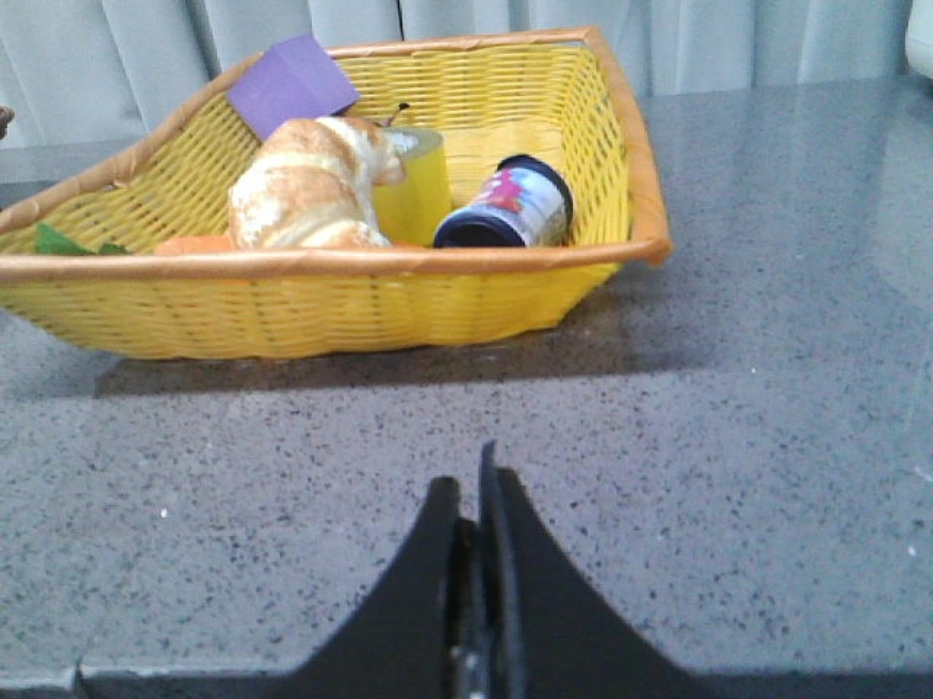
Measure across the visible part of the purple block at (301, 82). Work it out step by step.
True size: about 7.9 cm
Opposite edges: (246, 122), (332, 60)
Apparent size = sqrt((332 - 246)^2 + (122 - 60)^2) = 106 px
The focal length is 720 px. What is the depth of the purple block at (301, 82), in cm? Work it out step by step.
Distance from the camera = focal length * true size / apparent size = 720 * 7.9 / 106 = 53.7 cm
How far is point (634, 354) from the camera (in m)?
0.300
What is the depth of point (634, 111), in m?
0.366
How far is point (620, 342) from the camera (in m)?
0.309
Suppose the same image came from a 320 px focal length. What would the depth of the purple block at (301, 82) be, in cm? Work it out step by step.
Distance from the camera = focal length * true size / apparent size = 320 * 7.9 / 106 = 23.8 cm
